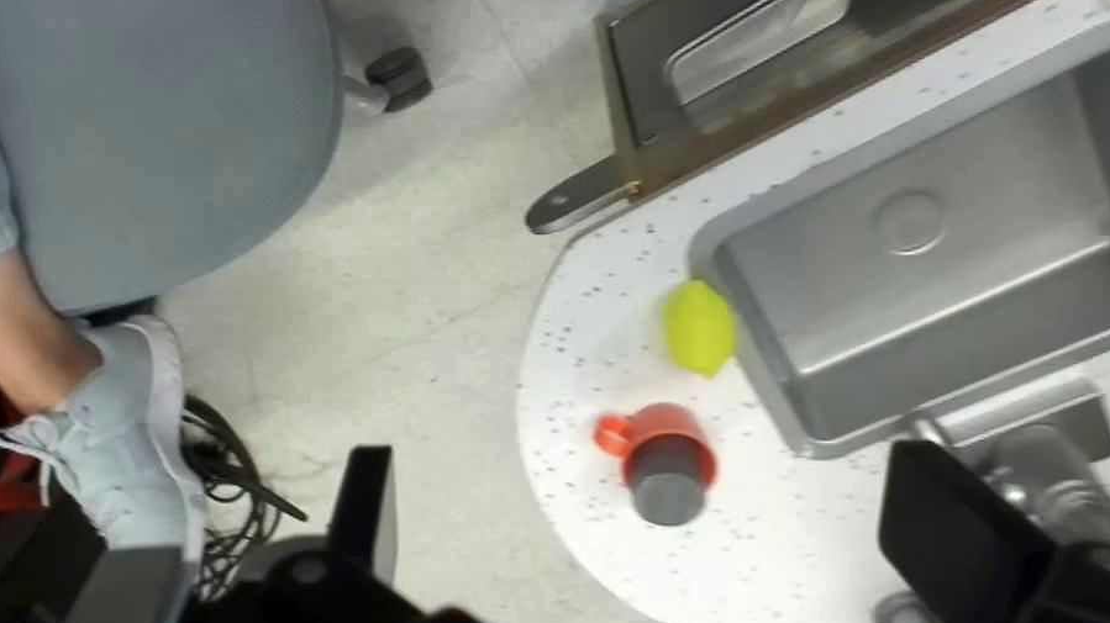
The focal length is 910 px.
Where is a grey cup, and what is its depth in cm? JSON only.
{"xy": [667, 500], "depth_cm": 52.4}
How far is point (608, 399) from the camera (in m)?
0.575
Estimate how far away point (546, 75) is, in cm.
103.6
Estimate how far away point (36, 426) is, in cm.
72.0
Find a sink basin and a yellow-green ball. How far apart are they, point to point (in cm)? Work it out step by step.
Sink basin: at (946, 227), depth ≈ 56.5 cm
Yellow-green ball: at (699, 327), depth ≈ 50.4 cm
Offset across the image ≈ 18.0 cm
Depth offset = 56.5 - 50.4 = 6.1 cm
Total distance = sqrt(offset across the image^2 + depth offset^2) = sqrt(18.0^2 + 6.1^2) = 19.0 cm
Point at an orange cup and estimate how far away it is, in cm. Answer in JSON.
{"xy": [657, 422], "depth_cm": 56.6}
